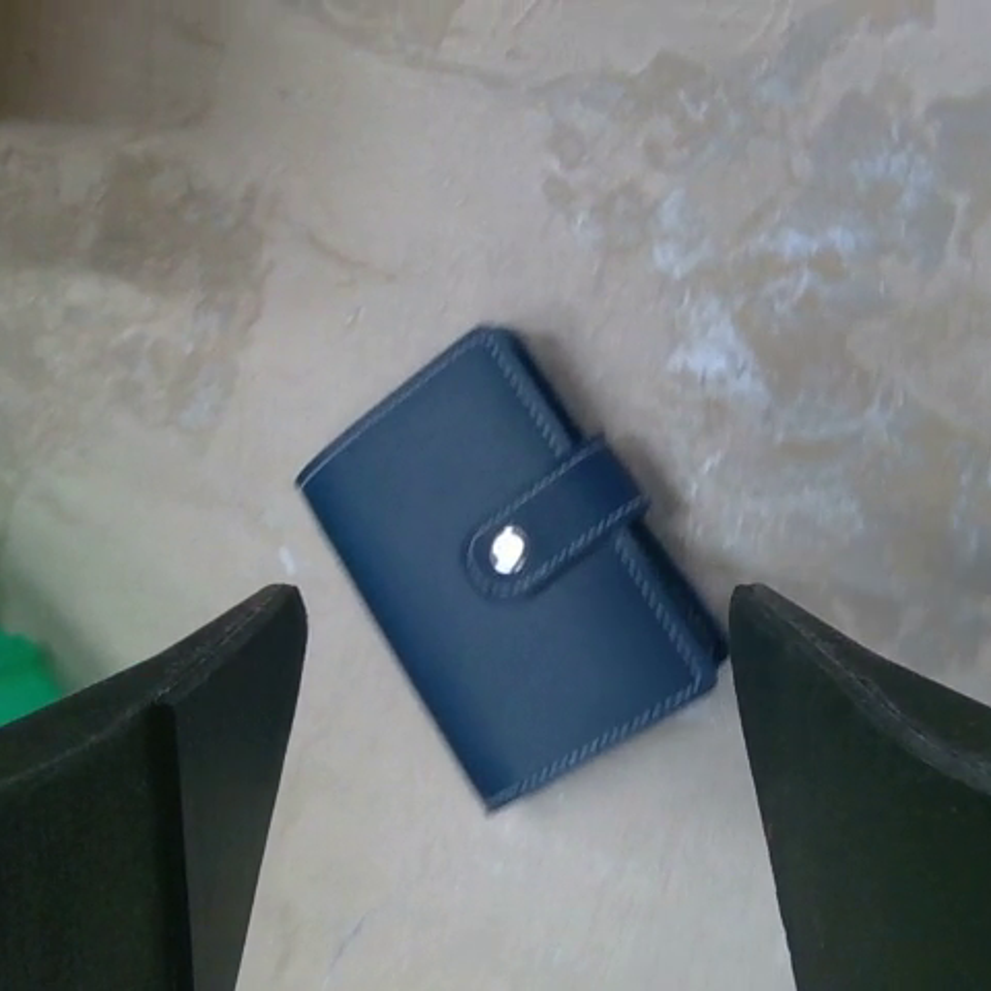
the navy card holder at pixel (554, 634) depth along approach from the jaw tips (cm)	3.0
side offset from the gripper to the navy card holder (cm; positive means right)	0.9
